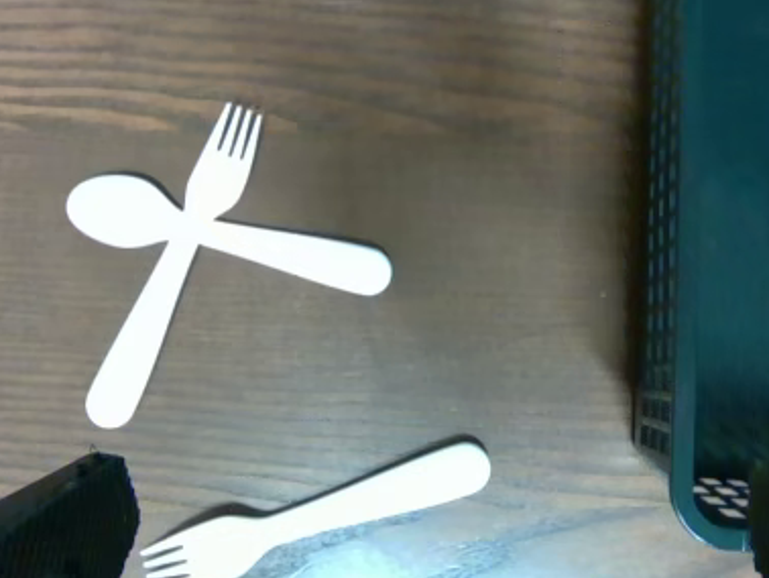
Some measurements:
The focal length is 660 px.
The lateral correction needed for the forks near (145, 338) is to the left.
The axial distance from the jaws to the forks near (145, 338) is 19 centimetres.
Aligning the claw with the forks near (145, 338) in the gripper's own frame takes 13 centimetres to the left and 10 centimetres down.
